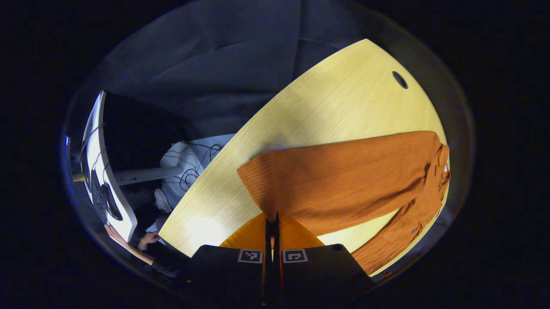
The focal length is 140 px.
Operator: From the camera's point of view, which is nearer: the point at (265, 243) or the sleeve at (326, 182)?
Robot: The point at (265, 243), by the look of it.
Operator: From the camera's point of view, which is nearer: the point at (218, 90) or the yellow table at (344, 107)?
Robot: The yellow table at (344, 107), by the look of it.
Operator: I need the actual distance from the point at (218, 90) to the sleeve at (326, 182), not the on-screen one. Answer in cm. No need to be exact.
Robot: Around 63 centimeters.
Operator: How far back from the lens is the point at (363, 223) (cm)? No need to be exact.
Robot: I'd say 17 centimeters.
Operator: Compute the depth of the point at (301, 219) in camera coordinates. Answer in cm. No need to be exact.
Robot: Estimated at 15 centimeters.
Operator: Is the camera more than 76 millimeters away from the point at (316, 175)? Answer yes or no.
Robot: yes
